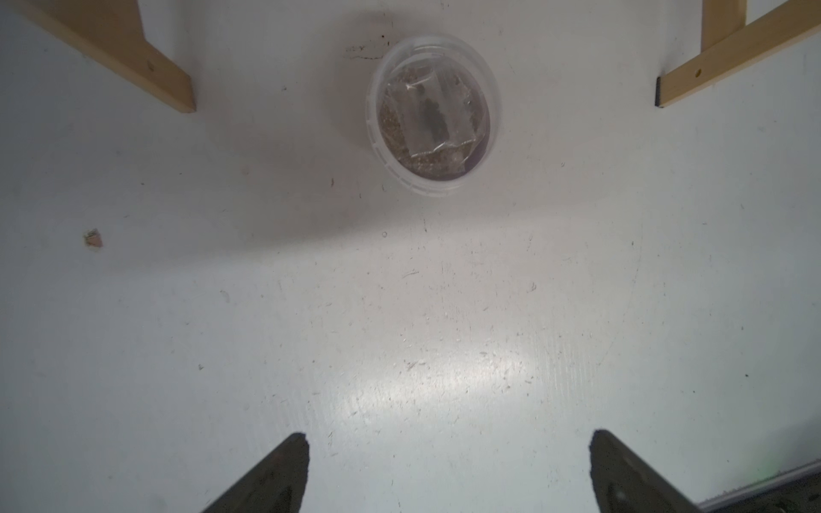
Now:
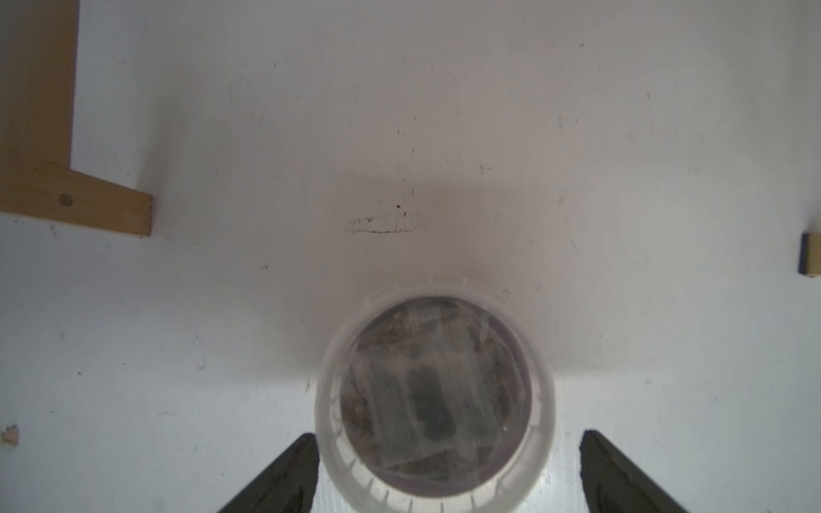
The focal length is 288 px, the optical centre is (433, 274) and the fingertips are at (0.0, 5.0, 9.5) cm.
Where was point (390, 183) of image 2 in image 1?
[373, 16]
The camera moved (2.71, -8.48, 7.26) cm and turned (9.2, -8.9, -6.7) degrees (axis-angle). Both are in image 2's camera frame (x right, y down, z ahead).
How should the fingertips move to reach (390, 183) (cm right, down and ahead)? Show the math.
Match in image 1: (373, 16)
Lens distortion: small, but non-square pixels can throw off triangulation
Depth by eye ≈ 13.9 cm
Right of the camera ≈ -2.1 cm
Down from the camera ≈ -4.1 cm
From the fingertips = (right, down, depth) − fingertips = (-2.1, -4.1, 13.9) − (0.0, 5.0, 9.5) = (-2.1, -9.1, 4.4) cm
Between the fingers? no
